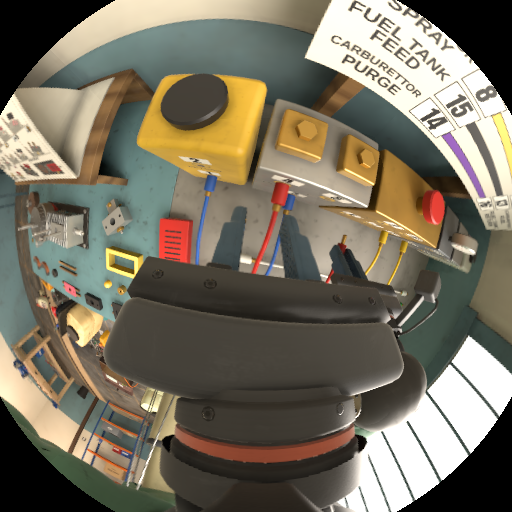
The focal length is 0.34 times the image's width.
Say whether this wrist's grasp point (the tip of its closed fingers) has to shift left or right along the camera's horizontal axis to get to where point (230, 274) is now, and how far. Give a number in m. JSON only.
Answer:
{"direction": "left", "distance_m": 0.016}

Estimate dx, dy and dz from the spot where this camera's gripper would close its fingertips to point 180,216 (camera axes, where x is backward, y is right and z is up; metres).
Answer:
(-0.152, -0.147, 0.043)

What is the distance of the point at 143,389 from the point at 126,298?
95.70 inches

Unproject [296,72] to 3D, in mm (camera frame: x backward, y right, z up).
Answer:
(-145, 57, 257)

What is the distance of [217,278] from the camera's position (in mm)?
63

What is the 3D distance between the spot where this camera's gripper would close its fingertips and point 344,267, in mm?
142

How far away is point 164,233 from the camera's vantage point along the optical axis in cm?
28.3

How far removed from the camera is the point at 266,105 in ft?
0.818

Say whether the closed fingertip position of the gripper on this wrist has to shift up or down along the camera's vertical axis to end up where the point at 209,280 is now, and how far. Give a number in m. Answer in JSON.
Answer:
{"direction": "down", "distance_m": 0.039}

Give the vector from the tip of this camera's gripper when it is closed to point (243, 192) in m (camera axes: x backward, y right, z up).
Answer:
(-0.148, -0.029, 0.082)

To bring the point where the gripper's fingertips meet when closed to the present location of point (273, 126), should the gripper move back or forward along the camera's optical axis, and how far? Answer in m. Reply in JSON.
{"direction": "back", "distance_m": 0.023}

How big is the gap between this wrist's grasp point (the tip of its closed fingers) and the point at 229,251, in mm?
66

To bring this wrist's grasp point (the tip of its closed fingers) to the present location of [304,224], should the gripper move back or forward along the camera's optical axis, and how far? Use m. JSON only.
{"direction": "forward", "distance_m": 0.170}

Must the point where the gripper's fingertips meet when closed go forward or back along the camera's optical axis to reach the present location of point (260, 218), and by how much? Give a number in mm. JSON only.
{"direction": "forward", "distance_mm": 163}

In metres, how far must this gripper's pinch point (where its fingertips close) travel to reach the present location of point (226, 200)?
0.175

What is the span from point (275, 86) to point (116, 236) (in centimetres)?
42.5

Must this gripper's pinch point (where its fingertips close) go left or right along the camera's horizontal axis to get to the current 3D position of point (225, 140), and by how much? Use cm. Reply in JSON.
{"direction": "left", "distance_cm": 2.9}

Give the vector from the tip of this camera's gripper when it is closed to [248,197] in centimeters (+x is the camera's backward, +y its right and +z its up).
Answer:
(-15.1, -2.0, 7.3)

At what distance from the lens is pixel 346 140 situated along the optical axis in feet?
0.394

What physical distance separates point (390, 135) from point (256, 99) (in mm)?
288
